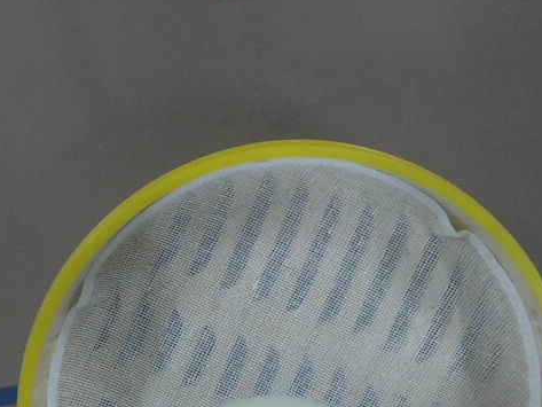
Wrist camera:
Query: What is the distance between the camera and pixel (17, 106)? Use a full sentence.
Result: Looking through the camera, pixel (17, 106) is about 0.261m away.
Query: How far away does pixel (389, 302) sit from the point where this was shot? Use a full sentence.
Result: The picture puts pixel (389, 302) at a depth of 0.246m.
Query: Could you work out the distance between pixel (7, 294) and pixel (434, 385)? Use a full sentence.
Result: Going straight from pixel (7, 294) to pixel (434, 385) covers 0.212m.
Query: How far away from the viewer does pixel (48, 33) sit? Use a full sentence.
Result: Relative to the camera, pixel (48, 33) sits at a depth of 0.261m.
Query: what depth is pixel (434, 385) at
Use a full sentence.
Result: The distance between the lens and pixel (434, 385) is 0.247m.
Query: Find the real distance, not the image one, between pixel (48, 33) and pixel (389, 302). Use a full sentence.
Result: The Euclidean distance from pixel (48, 33) to pixel (389, 302) measures 0.209m.
Query: What distance separates pixel (271, 368) from the camera? Use a full sentence.
Result: The camera sees pixel (271, 368) at a depth of 0.244m.
Query: Compute the depth of pixel (295, 57) in camera coordinates. Use a full sentence.
Result: From where the picture was taken, pixel (295, 57) is about 0.266m away.
